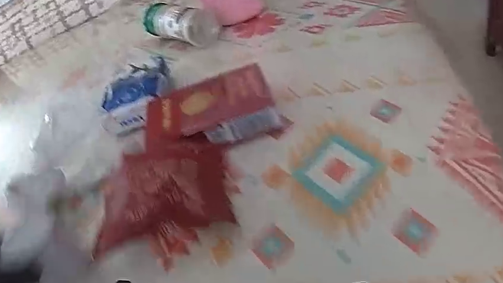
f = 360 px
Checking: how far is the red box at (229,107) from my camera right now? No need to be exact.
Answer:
The depth is 22 cm.
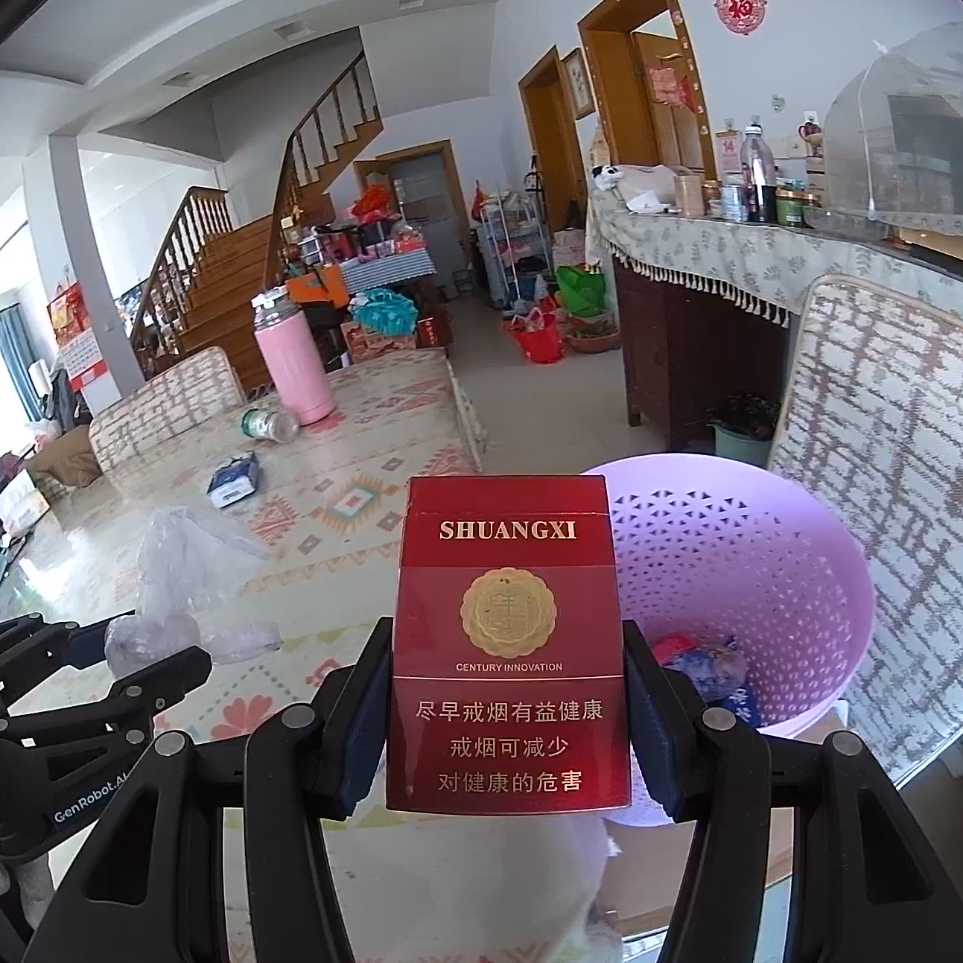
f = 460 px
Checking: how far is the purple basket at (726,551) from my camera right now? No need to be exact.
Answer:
The depth is 32 cm.
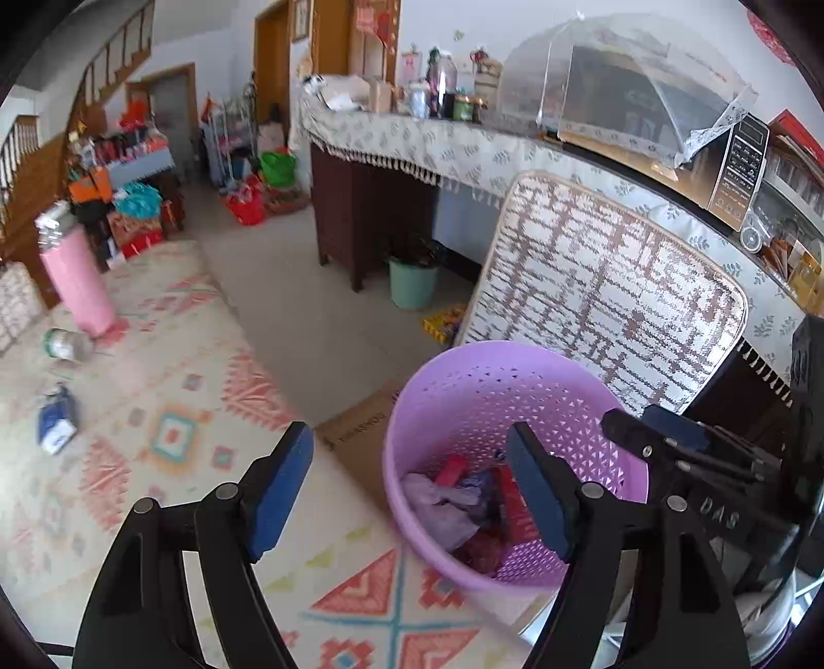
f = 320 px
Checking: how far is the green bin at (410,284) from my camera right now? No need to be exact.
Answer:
The depth is 137 cm.
